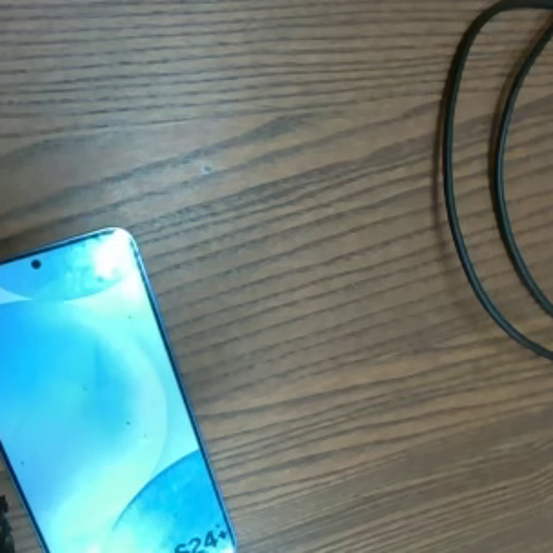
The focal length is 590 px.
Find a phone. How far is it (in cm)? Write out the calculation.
Pixel: (51, 315)
Opposite edges: (4, 456), (182, 393)
Apparent size = sqrt((182 - 4)**2 + (456 - 393)**2) = 189 px
Real size ~ 7.3 cm
Depth = focal length * real size / apparent size = 590 * 7.3 / 189 = 22.8 cm
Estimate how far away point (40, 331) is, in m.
0.227
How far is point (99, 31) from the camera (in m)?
0.226
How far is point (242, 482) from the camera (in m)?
0.277
